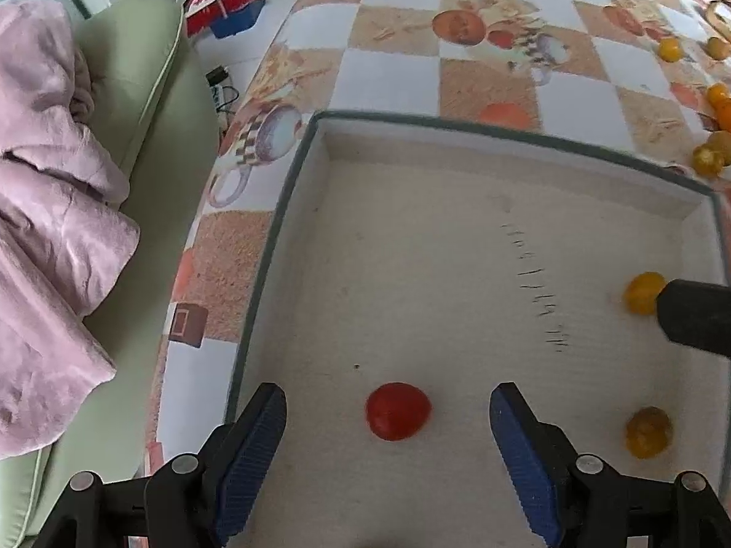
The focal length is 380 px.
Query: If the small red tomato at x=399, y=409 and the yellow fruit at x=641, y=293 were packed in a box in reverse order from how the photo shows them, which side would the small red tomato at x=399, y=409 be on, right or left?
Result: Right
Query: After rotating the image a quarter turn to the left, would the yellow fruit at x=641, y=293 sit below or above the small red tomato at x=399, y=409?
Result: Above
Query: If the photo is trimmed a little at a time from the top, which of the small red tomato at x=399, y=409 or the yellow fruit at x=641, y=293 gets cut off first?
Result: The yellow fruit
